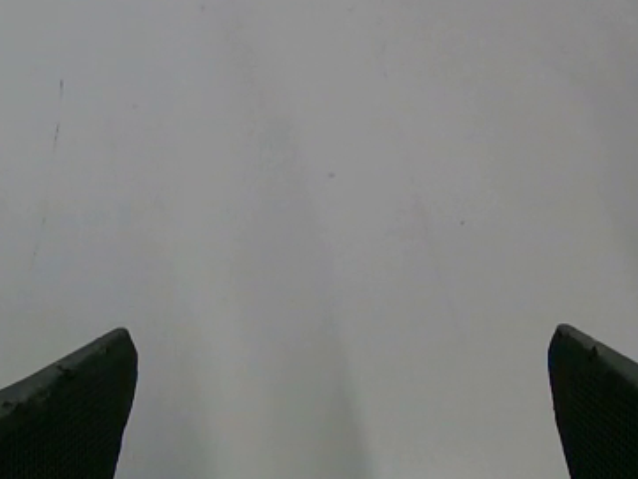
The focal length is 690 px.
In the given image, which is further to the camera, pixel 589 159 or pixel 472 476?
pixel 589 159

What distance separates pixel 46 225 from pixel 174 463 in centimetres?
11.4

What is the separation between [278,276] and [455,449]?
106 mm

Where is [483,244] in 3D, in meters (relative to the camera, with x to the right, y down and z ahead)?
(0.080, 0.002, 0.328)

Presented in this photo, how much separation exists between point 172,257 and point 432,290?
0.384 ft

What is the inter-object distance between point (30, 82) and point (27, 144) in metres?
0.034

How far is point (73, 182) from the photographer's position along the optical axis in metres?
0.303

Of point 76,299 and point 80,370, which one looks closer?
point 80,370

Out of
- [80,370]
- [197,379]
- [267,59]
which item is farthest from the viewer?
[267,59]

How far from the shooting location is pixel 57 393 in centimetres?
11.0

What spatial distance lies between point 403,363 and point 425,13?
0.689 feet

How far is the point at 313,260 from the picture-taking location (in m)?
0.308

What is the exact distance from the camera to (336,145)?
0.339 metres

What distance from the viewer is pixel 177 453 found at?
0.855ft

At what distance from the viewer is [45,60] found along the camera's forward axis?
13.00 inches

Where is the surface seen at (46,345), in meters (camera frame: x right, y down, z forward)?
(-0.106, 0.041, 0.269)

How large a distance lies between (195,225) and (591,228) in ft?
0.651

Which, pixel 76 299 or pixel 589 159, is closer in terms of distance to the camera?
pixel 76 299

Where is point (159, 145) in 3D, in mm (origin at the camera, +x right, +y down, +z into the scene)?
(-73, -43, 320)

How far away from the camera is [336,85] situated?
356 mm

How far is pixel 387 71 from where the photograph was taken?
36.7 cm

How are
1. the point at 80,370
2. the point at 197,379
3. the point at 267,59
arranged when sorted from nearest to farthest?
the point at 80,370 → the point at 197,379 → the point at 267,59

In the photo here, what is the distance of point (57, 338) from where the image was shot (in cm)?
27.1
